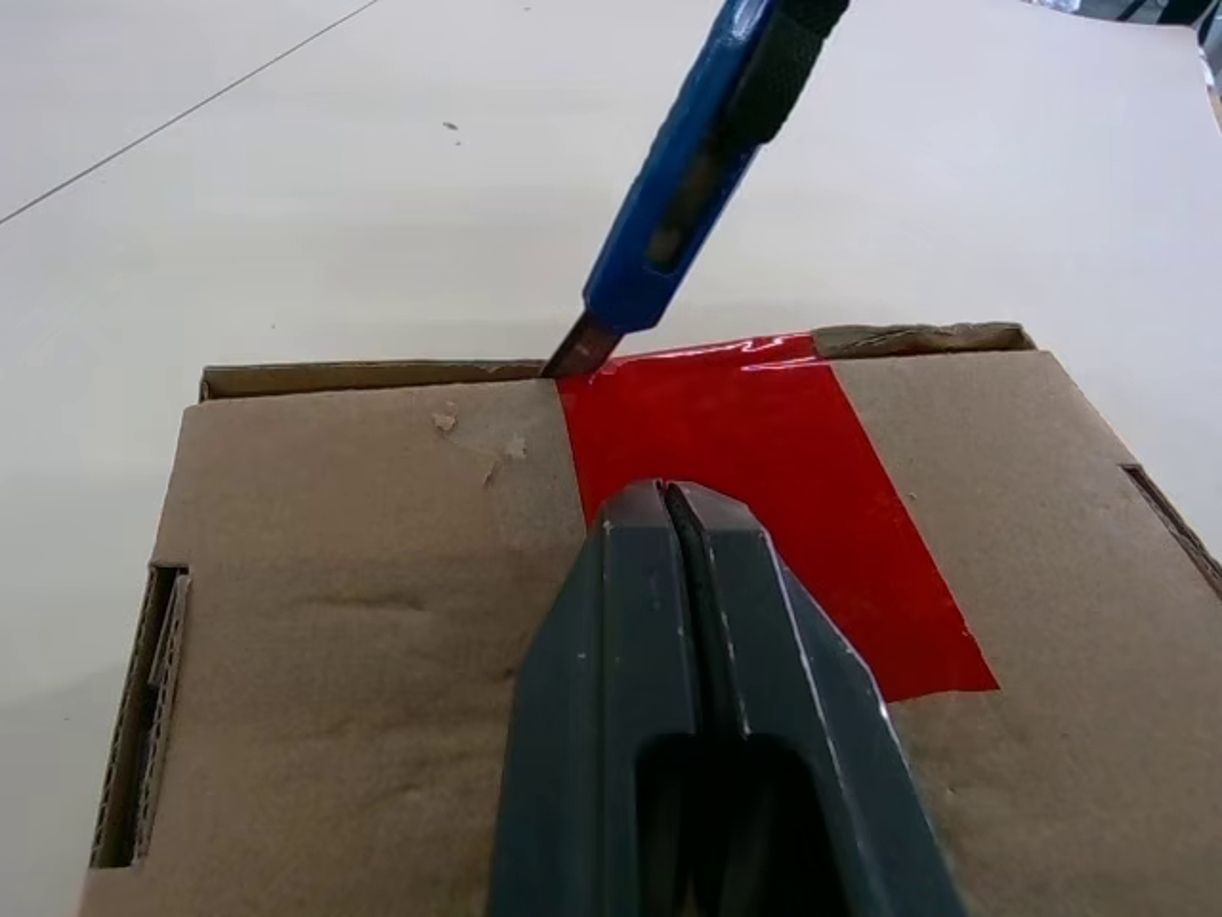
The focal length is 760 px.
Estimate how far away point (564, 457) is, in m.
0.112
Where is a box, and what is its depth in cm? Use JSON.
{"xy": [371, 533], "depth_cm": 10.3}
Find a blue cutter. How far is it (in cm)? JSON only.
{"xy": [749, 75], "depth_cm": 8.9}
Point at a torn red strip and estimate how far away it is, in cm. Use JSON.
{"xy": [753, 421], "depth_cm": 11.9}
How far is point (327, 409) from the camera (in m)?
0.112
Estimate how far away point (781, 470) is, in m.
0.114
